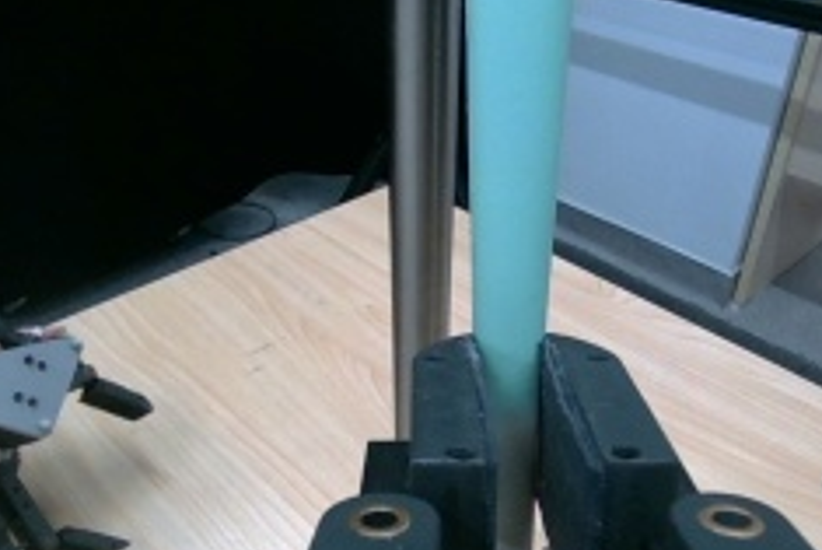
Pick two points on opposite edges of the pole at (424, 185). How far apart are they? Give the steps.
True size ≈ 1.8 cm
Edge pixels: (389, 184), (452, 186)
Apparent size = √((452 - 389)² + (186 - 184)²) = 63 px
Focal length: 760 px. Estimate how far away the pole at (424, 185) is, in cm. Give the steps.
Depth = focal length · true size / apparent size = 760 · 1.8 / 63 = 21.7 cm
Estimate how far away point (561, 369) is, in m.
0.10
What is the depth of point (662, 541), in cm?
7.3
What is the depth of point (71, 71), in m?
1.49
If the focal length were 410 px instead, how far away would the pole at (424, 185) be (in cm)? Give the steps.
Depth = focal length · true size / apparent size = 410 · 1.8 / 63 = 11.7 cm
